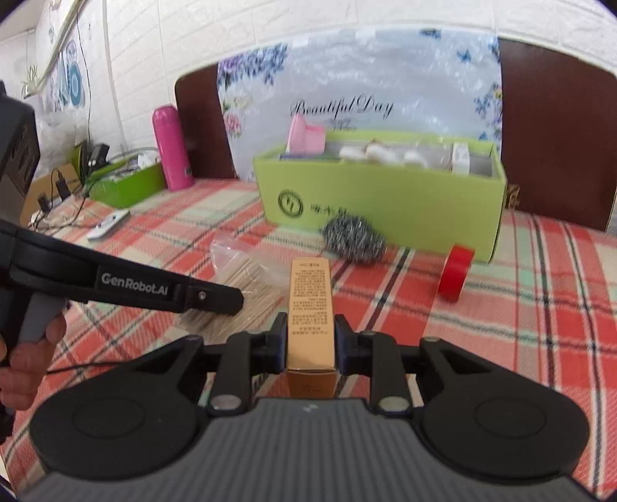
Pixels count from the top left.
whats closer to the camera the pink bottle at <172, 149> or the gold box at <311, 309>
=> Out of the pink bottle at <172, 149> and the gold box at <311, 309>, closest to the camera is the gold box.
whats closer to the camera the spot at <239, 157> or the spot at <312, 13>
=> Out of the spot at <239, 157> and the spot at <312, 13>, closest to the camera is the spot at <312, 13>.
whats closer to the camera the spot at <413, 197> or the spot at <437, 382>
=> Out of the spot at <413, 197> and the spot at <437, 382>, closest to the camera is the spot at <437, 382>.
